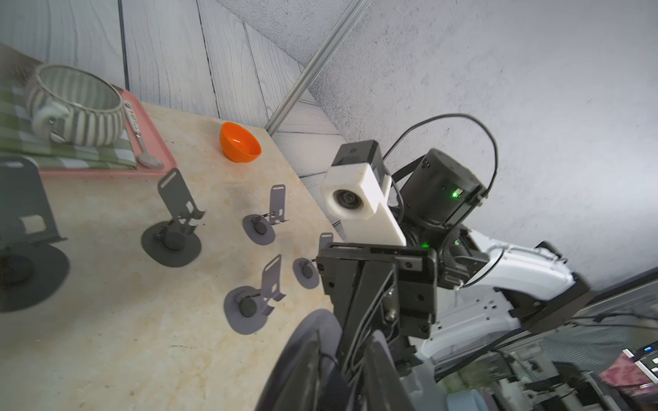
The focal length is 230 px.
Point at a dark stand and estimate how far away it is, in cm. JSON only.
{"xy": [170, 240], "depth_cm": 38.6}
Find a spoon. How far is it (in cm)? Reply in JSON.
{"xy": [149, 161], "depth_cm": 42.9}
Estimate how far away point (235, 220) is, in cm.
52.0
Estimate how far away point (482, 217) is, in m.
0.662
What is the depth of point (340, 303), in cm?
16.1
